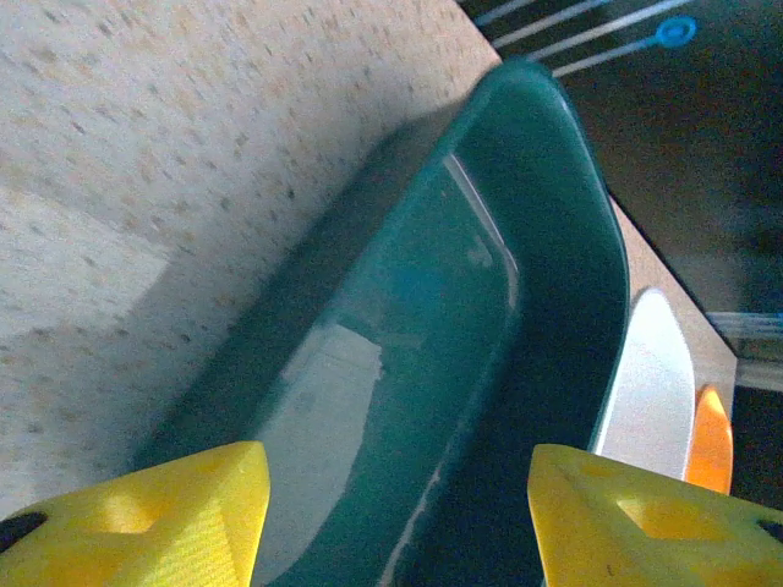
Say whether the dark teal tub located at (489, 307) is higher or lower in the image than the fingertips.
higher
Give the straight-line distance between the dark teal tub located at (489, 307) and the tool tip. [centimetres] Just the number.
18.0
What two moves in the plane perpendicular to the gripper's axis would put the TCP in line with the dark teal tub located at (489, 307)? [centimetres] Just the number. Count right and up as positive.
[5.0, -5.4]
